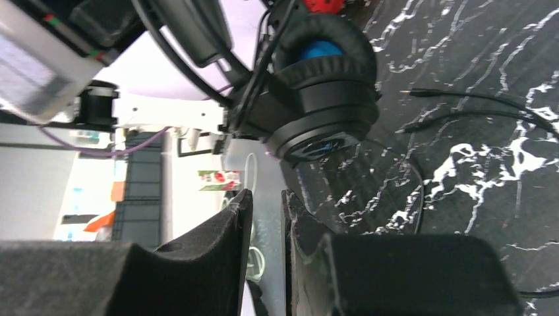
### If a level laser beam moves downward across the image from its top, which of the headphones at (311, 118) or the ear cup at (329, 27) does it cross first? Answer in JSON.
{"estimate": "the ear cup"}

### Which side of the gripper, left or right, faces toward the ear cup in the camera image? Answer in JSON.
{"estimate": "right"}

